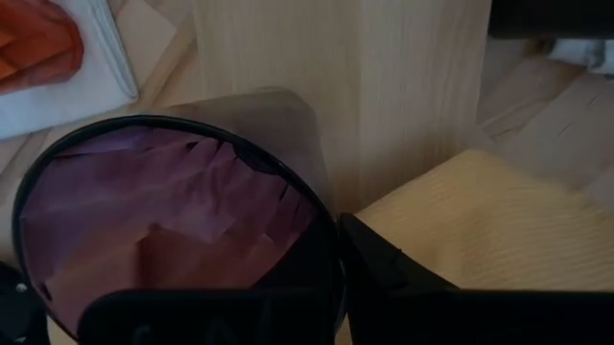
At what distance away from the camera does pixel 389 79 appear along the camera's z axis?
0.740ft

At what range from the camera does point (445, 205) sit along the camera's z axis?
19.0cm

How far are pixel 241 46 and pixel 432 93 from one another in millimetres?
142

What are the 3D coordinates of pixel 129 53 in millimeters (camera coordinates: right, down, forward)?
(-150, -102, 256)

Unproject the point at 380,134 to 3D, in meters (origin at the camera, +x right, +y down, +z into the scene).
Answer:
(0.055, -0.032, 0.240)

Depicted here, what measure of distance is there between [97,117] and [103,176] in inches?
8.05

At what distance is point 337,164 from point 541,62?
0.651 ft

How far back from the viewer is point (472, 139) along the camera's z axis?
24.0cm

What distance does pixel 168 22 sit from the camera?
247mm

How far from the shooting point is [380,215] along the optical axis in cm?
20.0

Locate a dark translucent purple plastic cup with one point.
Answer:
[164,225]

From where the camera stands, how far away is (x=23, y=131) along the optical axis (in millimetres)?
275

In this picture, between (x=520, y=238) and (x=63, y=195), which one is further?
(x=520, y=238)

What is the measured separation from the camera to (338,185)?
0.837 feet

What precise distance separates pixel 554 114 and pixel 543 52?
0.06m

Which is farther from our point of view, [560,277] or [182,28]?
[182,28]

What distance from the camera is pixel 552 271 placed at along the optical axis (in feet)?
0.51

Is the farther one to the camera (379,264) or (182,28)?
(182,28)
